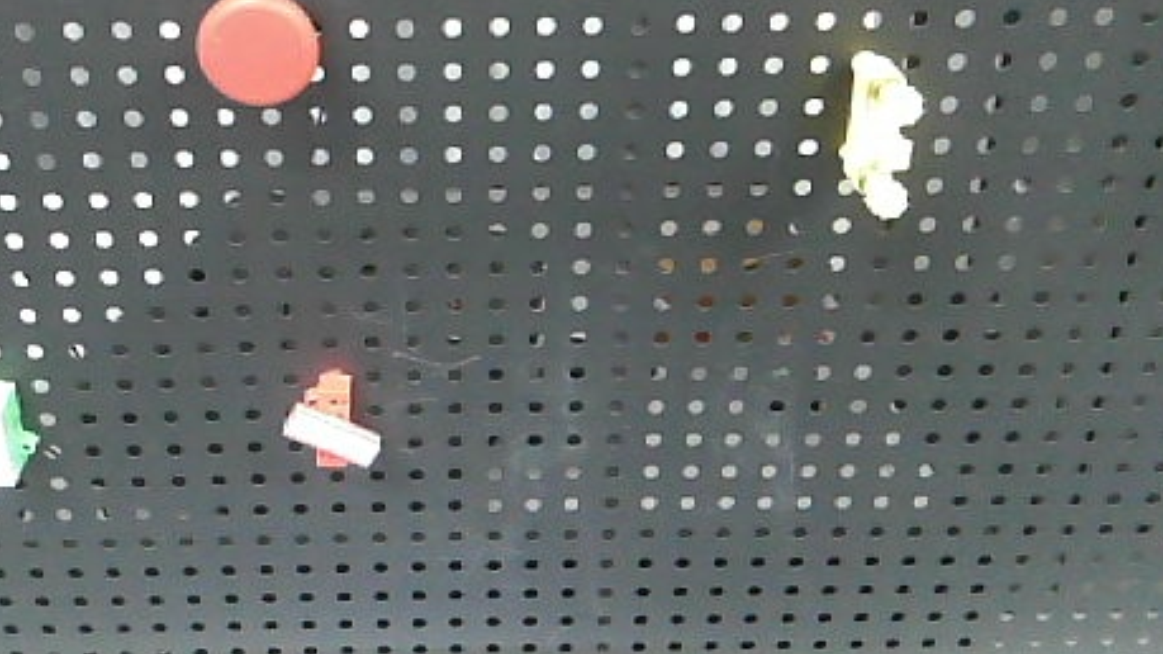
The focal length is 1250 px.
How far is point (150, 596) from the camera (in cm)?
53.1
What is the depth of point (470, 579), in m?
0.527
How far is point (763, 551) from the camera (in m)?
0.524
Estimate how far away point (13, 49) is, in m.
0.421
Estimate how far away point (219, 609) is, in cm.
53.3
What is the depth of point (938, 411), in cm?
49.7
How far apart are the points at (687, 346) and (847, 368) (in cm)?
6.4
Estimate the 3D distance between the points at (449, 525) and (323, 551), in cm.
5.4
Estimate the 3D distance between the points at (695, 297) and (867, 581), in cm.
16.5
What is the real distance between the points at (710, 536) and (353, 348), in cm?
17.2
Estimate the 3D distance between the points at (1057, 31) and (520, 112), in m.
0.187
